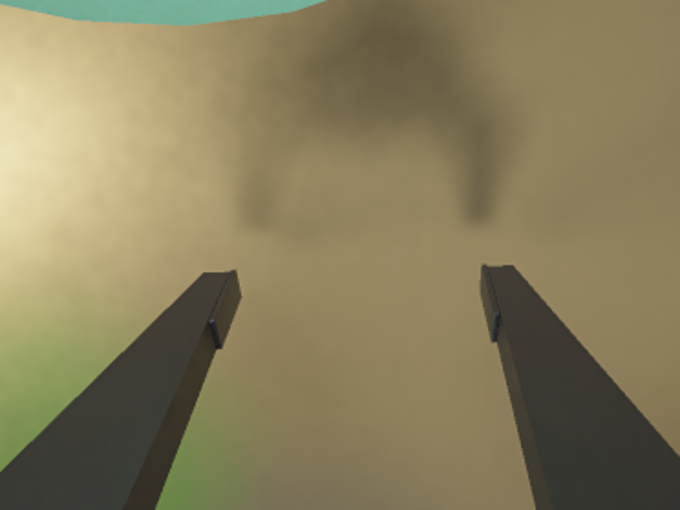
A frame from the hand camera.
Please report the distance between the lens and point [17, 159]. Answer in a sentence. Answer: The camera sees point [17, 159] at a depth of 13.9 cm.
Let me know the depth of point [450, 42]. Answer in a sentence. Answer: The z-distance from the camera to point [450, 42] is 11.1 cm.
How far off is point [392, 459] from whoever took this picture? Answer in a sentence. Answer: The depth of point [392, 459] is 20.7 cm.
